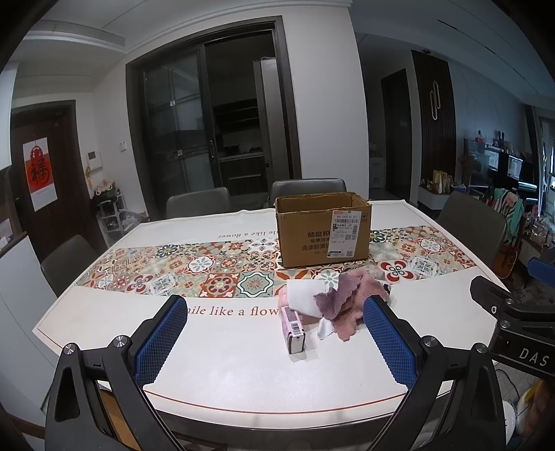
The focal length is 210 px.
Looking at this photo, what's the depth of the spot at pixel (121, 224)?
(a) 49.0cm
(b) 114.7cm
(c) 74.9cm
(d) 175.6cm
(d) 175.6cm
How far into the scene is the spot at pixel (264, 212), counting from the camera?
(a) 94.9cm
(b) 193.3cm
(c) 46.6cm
(a) 94.9cm
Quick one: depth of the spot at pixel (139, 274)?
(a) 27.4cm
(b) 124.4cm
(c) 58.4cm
(c) 58.4cm
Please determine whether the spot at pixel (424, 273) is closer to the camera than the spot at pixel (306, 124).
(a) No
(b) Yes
(b) Yes
